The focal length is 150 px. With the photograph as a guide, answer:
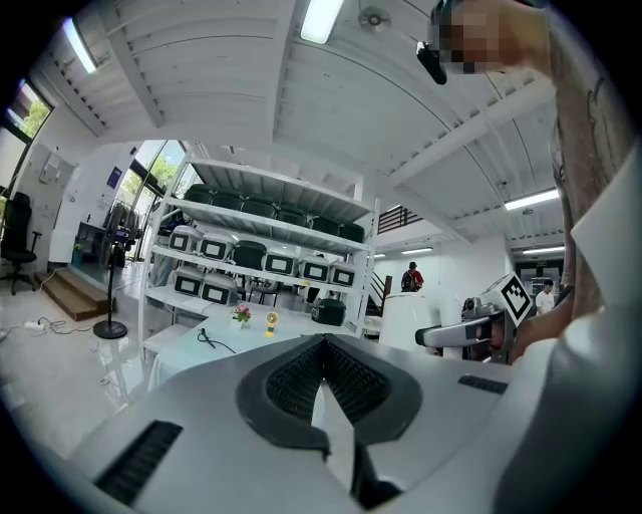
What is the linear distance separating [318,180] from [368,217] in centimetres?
350.1

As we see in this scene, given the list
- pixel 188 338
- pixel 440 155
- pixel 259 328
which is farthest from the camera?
pixel 440 155

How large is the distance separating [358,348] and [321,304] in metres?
1.48

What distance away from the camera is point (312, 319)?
62.00 inches

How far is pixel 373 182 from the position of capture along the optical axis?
84.07 inches

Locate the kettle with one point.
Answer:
(406, 321)

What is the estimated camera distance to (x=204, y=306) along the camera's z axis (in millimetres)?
1014

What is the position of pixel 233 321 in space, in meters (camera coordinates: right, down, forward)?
(-0.535, 0.396, 0.821)

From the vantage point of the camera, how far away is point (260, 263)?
132.2cm

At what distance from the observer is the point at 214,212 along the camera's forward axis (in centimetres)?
107.2

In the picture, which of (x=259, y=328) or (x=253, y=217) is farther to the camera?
(x=253, y=217)

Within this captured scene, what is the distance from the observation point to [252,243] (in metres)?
1.33

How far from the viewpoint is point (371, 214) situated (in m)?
2.04

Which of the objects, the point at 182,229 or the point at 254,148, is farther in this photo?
the point at 254,148

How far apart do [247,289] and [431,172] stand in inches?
142.15

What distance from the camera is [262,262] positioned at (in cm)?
131.5

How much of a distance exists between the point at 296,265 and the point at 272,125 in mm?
1728

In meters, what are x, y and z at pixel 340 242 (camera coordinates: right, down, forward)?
(0.187, -0.140, 1.370)
